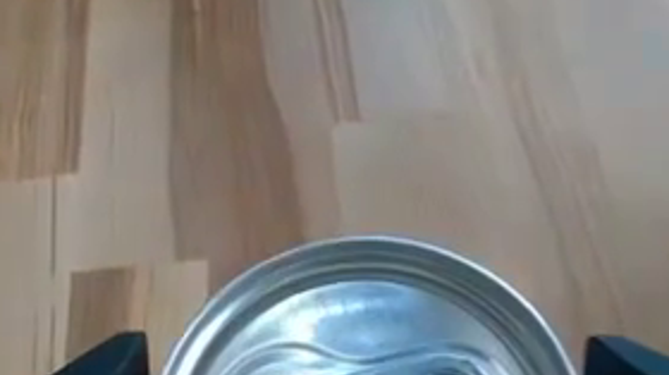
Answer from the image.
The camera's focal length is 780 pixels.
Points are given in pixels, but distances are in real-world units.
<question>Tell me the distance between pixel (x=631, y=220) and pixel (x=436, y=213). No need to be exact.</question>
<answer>The distance is about 6 cm.</answer>
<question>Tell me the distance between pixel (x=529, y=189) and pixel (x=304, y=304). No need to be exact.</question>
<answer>The distance is about 17 cm.</answer>
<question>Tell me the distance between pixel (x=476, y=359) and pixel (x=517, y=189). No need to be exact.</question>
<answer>The distance is about 16 cm.</answer>
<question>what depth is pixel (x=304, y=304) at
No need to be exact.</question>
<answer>I'd say 10 cm.</answer>
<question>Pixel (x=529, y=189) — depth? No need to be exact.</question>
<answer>Roughly 25 cm.</answer>
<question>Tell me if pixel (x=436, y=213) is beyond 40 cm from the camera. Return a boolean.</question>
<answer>False</answer>
